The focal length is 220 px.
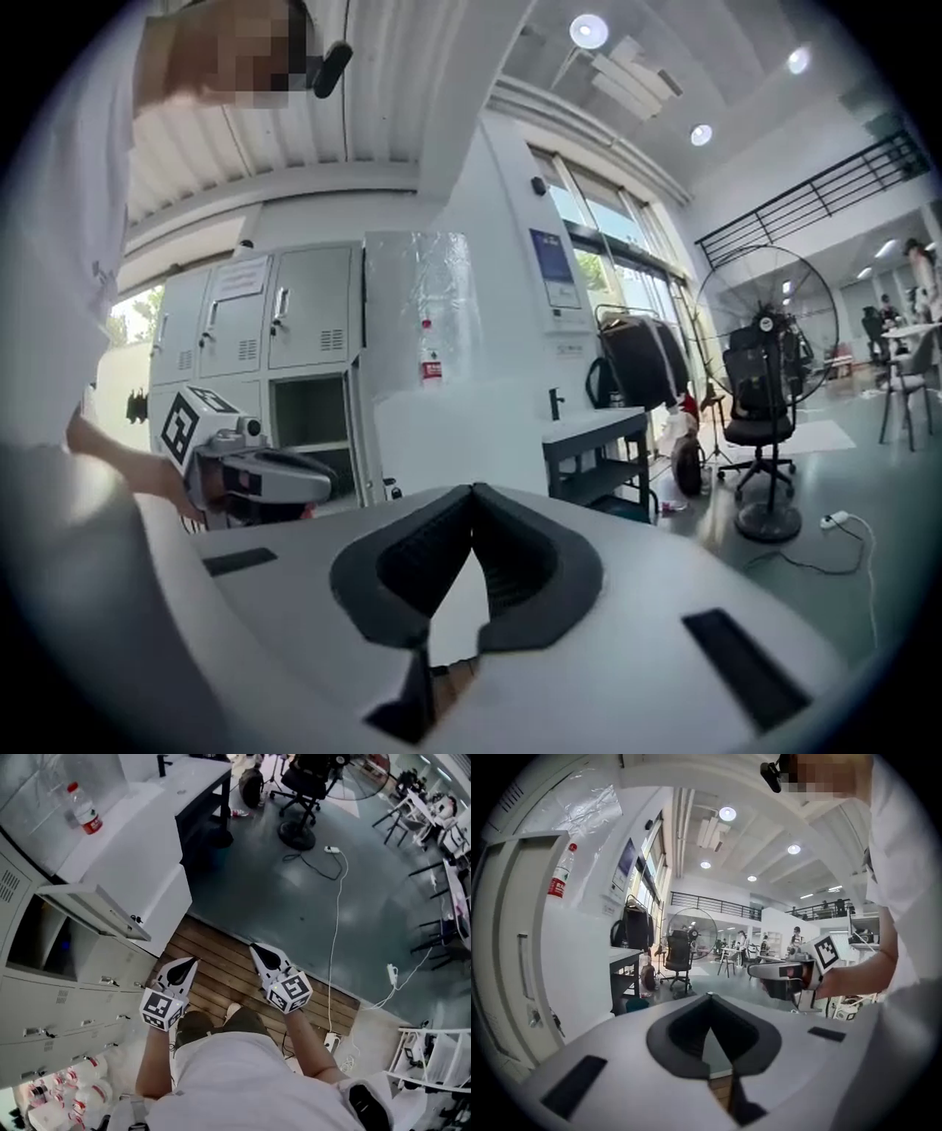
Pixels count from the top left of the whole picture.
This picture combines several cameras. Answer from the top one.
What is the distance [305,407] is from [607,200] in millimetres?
4563

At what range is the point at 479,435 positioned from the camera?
0.646 m

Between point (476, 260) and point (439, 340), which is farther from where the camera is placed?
point (476, 260)

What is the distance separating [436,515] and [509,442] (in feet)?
2.051

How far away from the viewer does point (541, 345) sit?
1372 millimetres

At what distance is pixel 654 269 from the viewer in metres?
2.694

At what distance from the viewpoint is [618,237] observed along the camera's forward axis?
2431 mm

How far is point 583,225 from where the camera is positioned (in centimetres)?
214.0

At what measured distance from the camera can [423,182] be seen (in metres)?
1.167

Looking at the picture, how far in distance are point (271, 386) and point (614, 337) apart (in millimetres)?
1920

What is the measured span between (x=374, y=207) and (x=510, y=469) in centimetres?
162.7

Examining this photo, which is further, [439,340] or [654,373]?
[654,373]

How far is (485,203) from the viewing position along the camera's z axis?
1443 mm

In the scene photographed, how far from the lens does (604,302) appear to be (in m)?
2.096

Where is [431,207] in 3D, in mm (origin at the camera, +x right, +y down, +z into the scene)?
(-289, -1127, 1281)

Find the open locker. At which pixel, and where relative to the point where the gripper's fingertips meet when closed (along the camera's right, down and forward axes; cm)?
(311, 414), offset (-67.4, 11.2, 70.1)

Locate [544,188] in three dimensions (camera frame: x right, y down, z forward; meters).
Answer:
(0.655, -1.711, 1.620)

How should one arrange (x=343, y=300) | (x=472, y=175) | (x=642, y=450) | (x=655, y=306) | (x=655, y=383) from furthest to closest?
(x=655, y=306)
(x=472, y=175)
(x=655, y=383)
(x=642, y=450)
(x=343, y=300)
